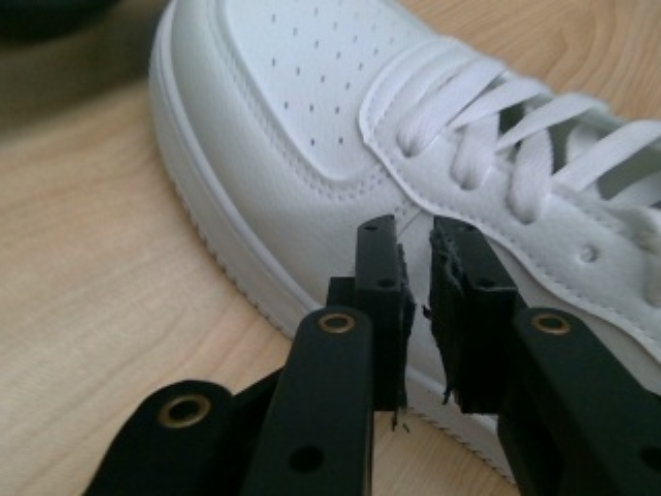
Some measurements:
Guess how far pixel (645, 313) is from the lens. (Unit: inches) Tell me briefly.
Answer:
Estimated at 3.5 inches.
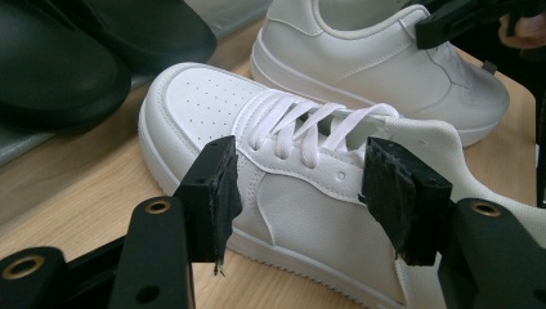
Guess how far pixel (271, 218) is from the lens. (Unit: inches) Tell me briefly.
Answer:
Estimated at 6.1 inches.
